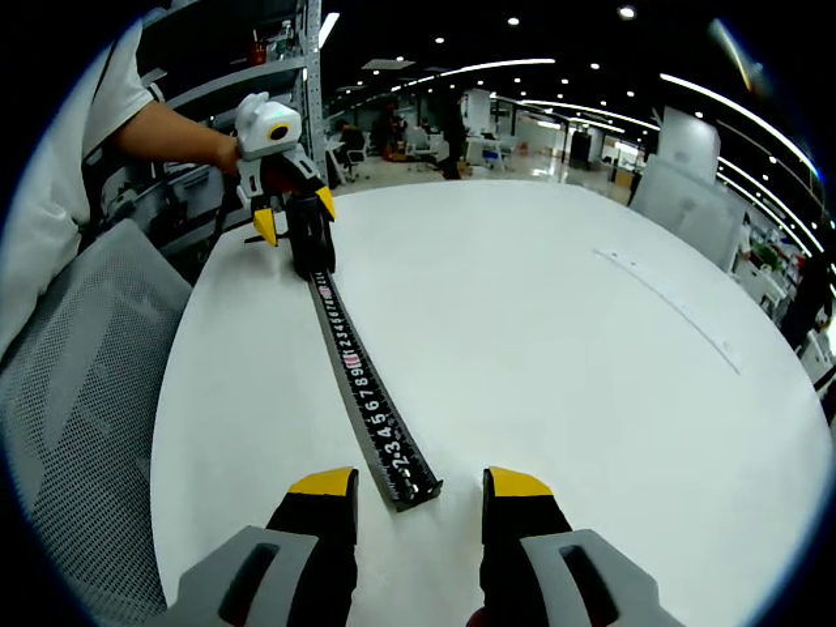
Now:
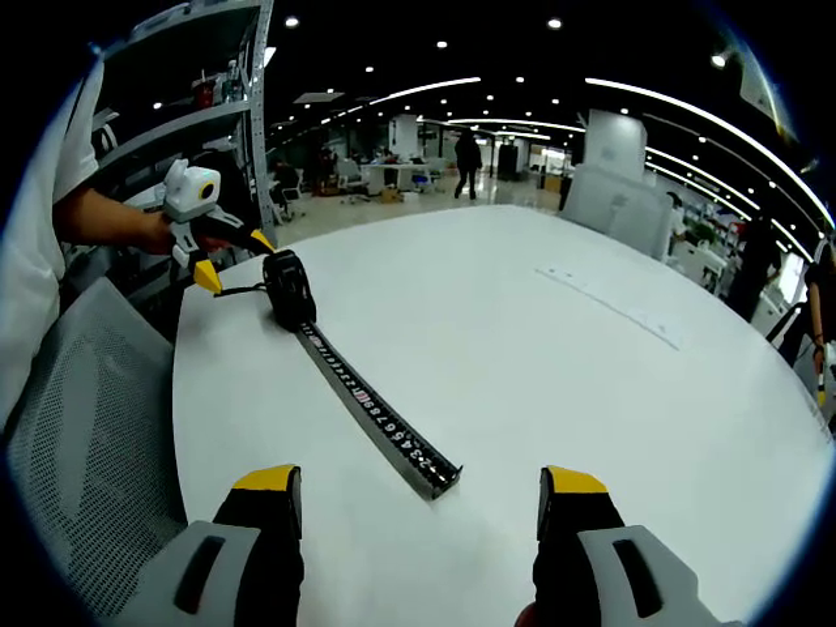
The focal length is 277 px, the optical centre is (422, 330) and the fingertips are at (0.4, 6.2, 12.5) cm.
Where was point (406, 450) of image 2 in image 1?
[382, 439]
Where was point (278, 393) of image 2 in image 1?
[270, 346]
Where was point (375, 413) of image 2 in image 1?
[360, 384]
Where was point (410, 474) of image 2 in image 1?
[378, 473]
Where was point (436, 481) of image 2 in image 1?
[407, 490]
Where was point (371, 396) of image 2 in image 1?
[363, 362]
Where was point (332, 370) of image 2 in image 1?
[330, 325]
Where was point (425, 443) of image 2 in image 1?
[407, 436]
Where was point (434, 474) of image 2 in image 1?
[406, 480]
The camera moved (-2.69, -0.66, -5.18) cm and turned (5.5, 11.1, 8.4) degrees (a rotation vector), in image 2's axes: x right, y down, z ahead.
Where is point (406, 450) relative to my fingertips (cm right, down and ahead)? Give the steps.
Same point in image 1: (382, 439)
Lens distortion: small
Corrected for the turn = (382, 439) rotated by (-5.5, -11.1, -8.4) degrees = (342, 486)
Disparity in x = 342 - 406 = -64 px
Pixels from centre = 342 - 422 = -80 px
Depth = (focal length * move right - pixels from centre * move ahead) / disparity = (277 * (-2.69) - (-80) * (-5.18)) / (-64) = (-745.13 - 414.4) / (-64) = -1159.53 / (-64) = 18.1 cm
Right of the camera ≈ -1.1 cm
Down from the camera ≈ 8.3 cm
From the fingertips = (right, down, depth) - fingertips = (-1.1, 8.3, 18.1) - (0.4, 6.2, 12.5) = (-1.5, 2.1, 5.6) cm
Between the fingers? no
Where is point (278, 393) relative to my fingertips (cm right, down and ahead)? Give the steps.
Same point in image 1: (270, 346)
Lens distortion: noticeable, but triangulation still works here
Corrected for the turn = (270, 346) rotated by (-5.5, -11.1, -8.4) degrees = (195, 407)
Disparity in x = 195 - 278 = -83 px
Pixels from centre = 195 - 422 = -227 px
Depth = (focal length * move right - pixels from centre * move ahead) / disparity = (277 * (-2.69) - (-227) * (-5.18)) / (-83) = (-745.13 - 1175.86) / (-83) = -1920.99 / (-83) = 23.1 cm
Right of the camera ≈ -13.5 cm
Down from the camera ≈ 5.9 cm
From the fingertips = (right, down, depth) - fingertips = (-13.5, 5.9, 23.1) - (0.4, 6.2, 12.5) = (-13.9, -0.3, 10.6) cm
Between the fingers? no
